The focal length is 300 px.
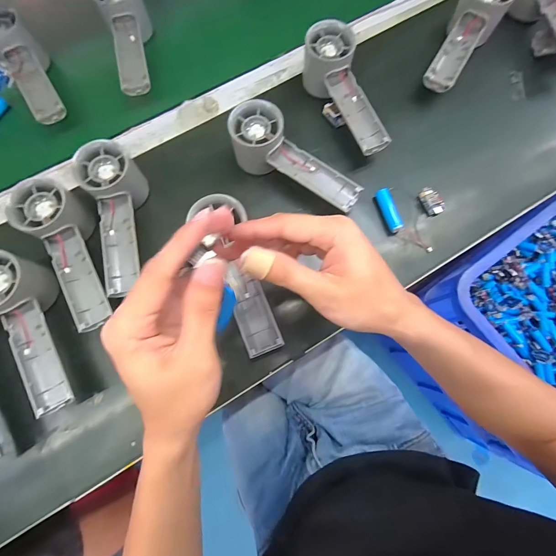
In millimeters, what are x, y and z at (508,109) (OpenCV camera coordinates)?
(304, -223, 390)

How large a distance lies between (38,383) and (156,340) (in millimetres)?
197

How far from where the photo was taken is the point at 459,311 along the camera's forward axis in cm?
44.3

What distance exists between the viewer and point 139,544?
211mm

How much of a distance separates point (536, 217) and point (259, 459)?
540 millimetres

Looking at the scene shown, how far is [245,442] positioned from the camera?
0.435 metres

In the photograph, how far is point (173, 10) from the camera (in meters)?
0.416

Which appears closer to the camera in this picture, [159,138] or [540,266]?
[159,138]

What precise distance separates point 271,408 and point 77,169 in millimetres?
393

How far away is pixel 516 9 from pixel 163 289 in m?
0.576

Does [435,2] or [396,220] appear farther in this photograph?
[435,2]

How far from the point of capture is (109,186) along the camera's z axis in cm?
30.1

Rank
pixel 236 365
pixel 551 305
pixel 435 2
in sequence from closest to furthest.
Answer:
1. pixel 236 365
2. pixel 435 2
3. pixel 551 305

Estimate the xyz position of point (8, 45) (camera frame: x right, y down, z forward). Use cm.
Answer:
(-32.7, -28.2, 35.9)

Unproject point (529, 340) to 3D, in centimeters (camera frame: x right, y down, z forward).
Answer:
(47.7, 11.9, 56.0)

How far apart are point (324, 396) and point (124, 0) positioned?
1.876ft

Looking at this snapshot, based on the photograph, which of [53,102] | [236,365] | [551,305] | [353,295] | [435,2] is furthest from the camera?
[551,305]

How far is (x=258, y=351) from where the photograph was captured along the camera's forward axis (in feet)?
0.933

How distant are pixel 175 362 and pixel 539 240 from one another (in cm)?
76.0

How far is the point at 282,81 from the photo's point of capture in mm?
390

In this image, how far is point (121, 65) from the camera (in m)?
0.361

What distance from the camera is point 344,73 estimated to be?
35.4 centimetres
